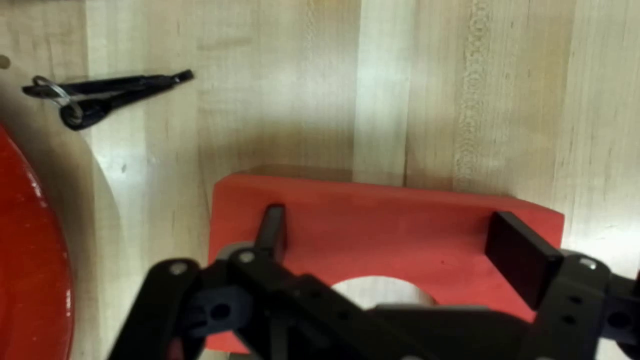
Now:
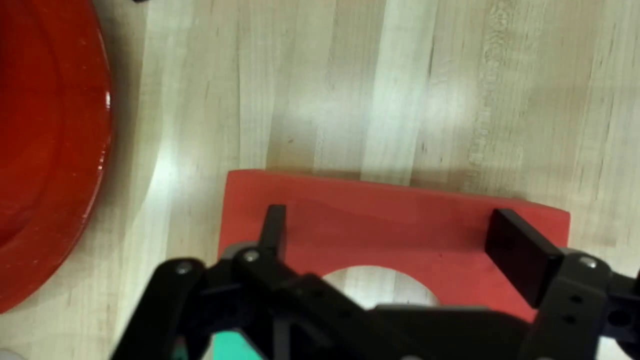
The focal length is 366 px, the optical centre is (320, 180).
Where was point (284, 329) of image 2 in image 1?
on the gripper
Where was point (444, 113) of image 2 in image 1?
hidden
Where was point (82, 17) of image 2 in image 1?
[12, 167]
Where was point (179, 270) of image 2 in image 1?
on the gripper
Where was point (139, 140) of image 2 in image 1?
[101, 277]
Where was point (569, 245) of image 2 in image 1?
hidden
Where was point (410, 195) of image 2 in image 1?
moved
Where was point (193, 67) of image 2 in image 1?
[153, 194]
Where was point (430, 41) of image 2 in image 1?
[404, 152]
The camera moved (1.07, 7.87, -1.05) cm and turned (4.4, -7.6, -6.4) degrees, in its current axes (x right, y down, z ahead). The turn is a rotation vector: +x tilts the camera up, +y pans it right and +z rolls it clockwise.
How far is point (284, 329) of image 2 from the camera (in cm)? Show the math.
In image 1: it moves with the camera, so can't triangulate
Depth by eye ≈ 9.4 cm
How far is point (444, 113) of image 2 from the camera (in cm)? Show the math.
In image 1: hidden, so can't triangulate
Depth by eye ≈ 19.3 cm
